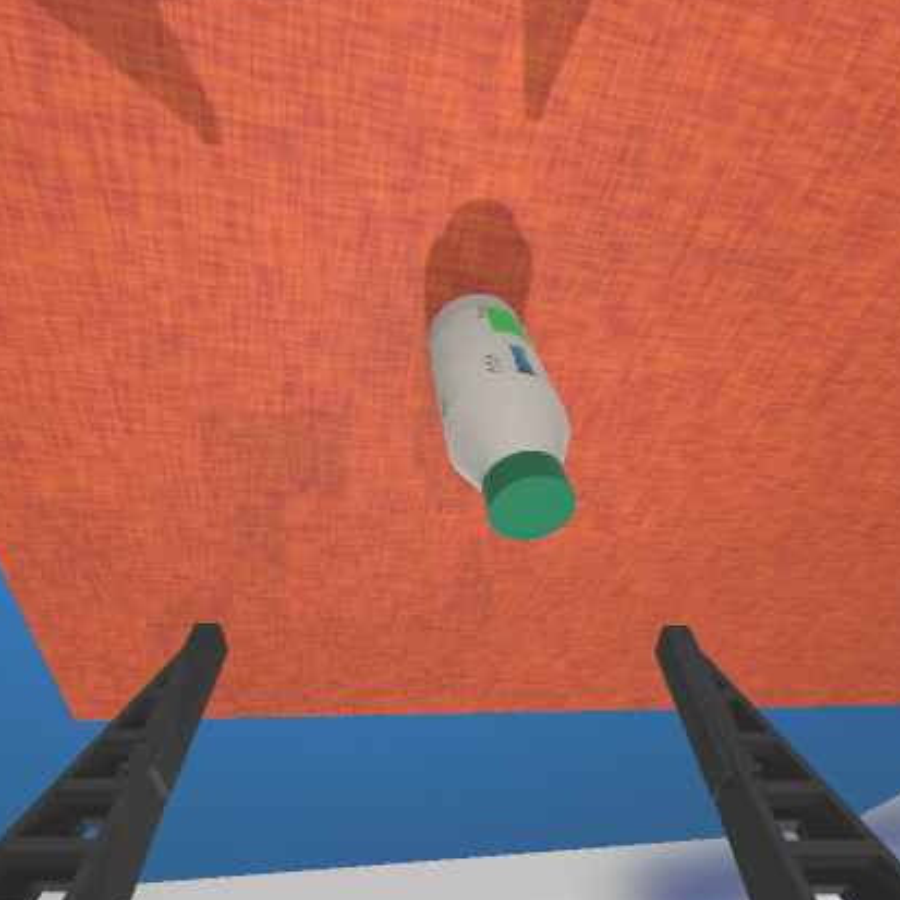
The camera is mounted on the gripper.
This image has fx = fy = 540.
In this image, the bottle @ 502,417 sits on the gripper's right.
The forward distance from the fingertips along the gripper's pointing direction to the bottle @ 502,417 is three inches.
The spot at pixel 338,565 is located ten inches from the end effector's fingertips.
Measured along the approach axis, the fingertips are short of the spot at pixel 458,600 by eight inches.
